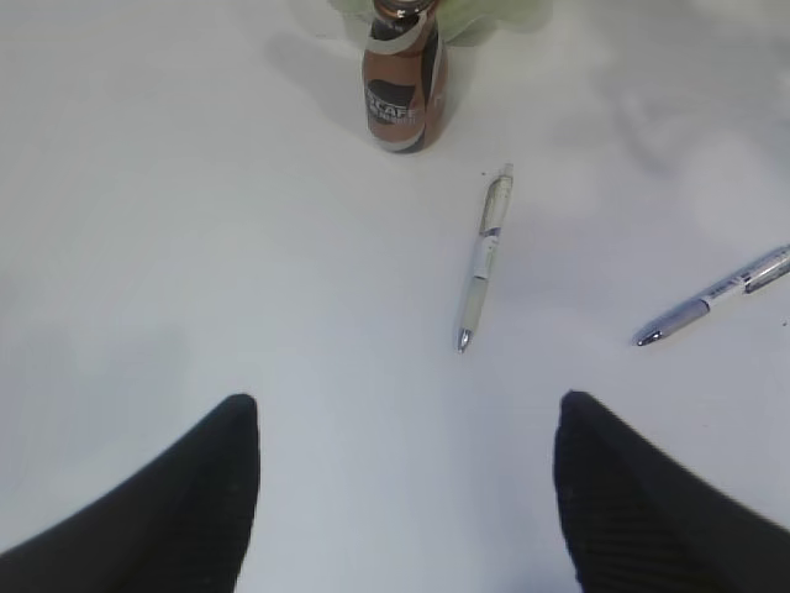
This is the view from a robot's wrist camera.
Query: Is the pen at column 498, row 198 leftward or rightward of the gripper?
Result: My answer: right.
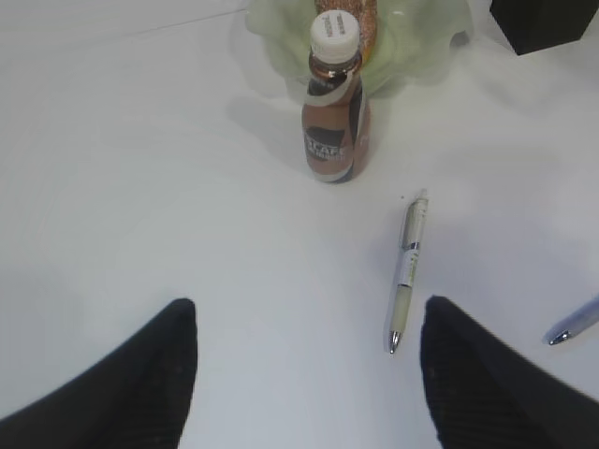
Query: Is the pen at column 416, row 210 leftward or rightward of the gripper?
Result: My answer: right.
